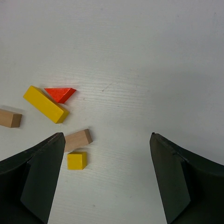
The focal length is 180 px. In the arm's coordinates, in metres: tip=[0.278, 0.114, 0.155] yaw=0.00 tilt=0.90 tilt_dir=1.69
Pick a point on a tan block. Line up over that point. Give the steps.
Tan block: at (3, 117)
Spot straight below the gripper: (121, 127)
Offset right in the image ≈ -0.199 m
Offset up in the image ≈ 0.017 m
Image right, in the arm's axes = (cos(yaw), sin(yaw)) = (cos(0.00), sin(0.00)) = (1.000, 0.000)
Image up, in the arm's axes = (-sin(yaw), cos(yaw)) = (0.000, 1.000)
Move = offset right * image right + offset up * image up = -0.199 * (1.000, 0.000) + 0.017 * (0.000, 1.000) = (-0.199, 0.017) m
Goal = tip + move = (0.278, 0.114) + (-0.199, 0.017) = (0.079, 0.131) m
Distance to move = sqrt((-0.199)^2 + 0.017^2) = 0.200 m
Lined up already (within 0.02 m)? 0.200 >= 0.02, so no
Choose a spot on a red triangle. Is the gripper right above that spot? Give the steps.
Red triangle: at (59, 94)
Spot straight below the gripper: (121, 127)
Offset right in the image ≈ -0.096 m
Offset up in the image ≈ 0.053 m
Image right, in the arm's axes = (cos(yaw), sin(yaw)) = (cos(0.00), sin(0.00)) = (1.000, 0.000)
Image up, in the arm's axes = (-sin(yaw), cos(yaw)) = (0.000, 1.000)
Move = offset right * image right + offset up * image up = -0.096 * (1.000, 0.000) + 0.053 * (0.000, 1.000) = (-0.096, 0.053) m
Goal = tip + move = (0.278, 0.114) + (-0.096, 0.053) = (0.182, 0.167) m
Distance to move = sqrt((-0.096)^2 + 0.053^2) = 0.110 m
Lined up (within 0.02 m)? 0.110 >= 0.02, so no
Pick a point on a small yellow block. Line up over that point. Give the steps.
Small yellow block: at (76, 160)
Spot straight below the gripper: (121, 127)
Offset right in the image ≈ -0.069 m
Offset up in the image ≈ -0.051 m
Image right, in the arm's axes = (cos(yaw), sin(yaw)) = (cos(0.00), sin(0.00)) = (1.000, 0.000)
Image up, in the arm's axes = (-sin(yaw), cos(yaw)) = (0.000, 1.000)
Move = offset right * image right + offset up * image up = -0.069 * (1.000, 0.000) + (-0.051) * (0.000, 1.000) = (-0.069, -0.051) m
Goal = tip + move = (0.278, 0.114) + (-0.069, -0.051) = (0.209, 0.063) m
Distance to move = sqrt((-0.069)^2 + (-0.051)^2) = 0.086 m
Lined up already (within 0.02 m)? 0.086 >= 0.02, so no
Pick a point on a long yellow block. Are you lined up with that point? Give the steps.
Long yellow block: at (45, 104)
Spot straight below the gripper: (121, 127)
Offset right in the image ≈ -0.121 m
Offset up in the image ≈ 0.038 m
Image right, in the arm's axes = (cos(yaw), sin(yaw)) = (cos(0.00), sin(0.00)) = (1.000, 0.000)
Image up, in the arm's axes = (-sin(yaw), cos(yaw)) = (0.000, 1.000)
Move = offset right * image right + offset up * image up = -0.121 * (1.000, 0.000) + 0.038 * (0.000, 1.000) = (-0.121, 0.038) m
Goal = tip + move = (0.278, 0.114) + (-0.121, 0.038) = (0.157, 0.152) m
Distance to move = sqrt((-0.121)^2 + 0.038^2) = 0.127 m
Lined up (within 0.02 m)? 0.127 >= 0.02, so no
